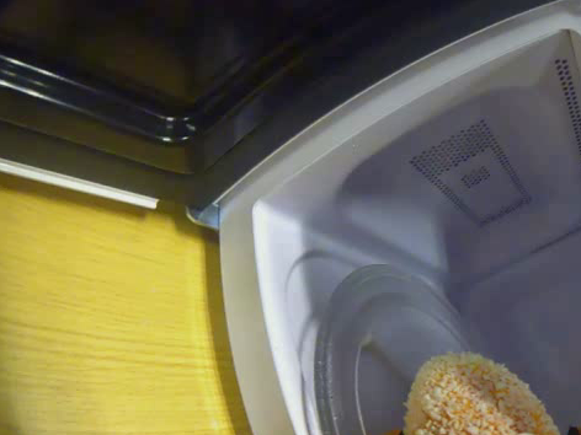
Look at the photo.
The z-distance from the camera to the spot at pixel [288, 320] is 7 inches.
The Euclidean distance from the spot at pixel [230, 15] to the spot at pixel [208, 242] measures 5 inches.
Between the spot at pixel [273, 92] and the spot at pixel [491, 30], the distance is 4 inches.
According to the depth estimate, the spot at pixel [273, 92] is 7 inches from the camera.
